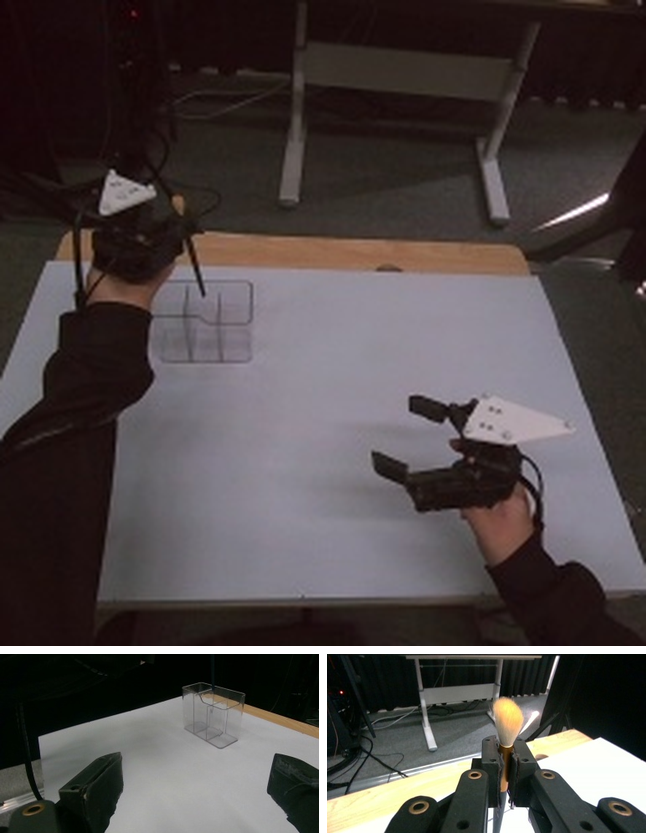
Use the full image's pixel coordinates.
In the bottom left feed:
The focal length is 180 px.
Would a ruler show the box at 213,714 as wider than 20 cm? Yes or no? no
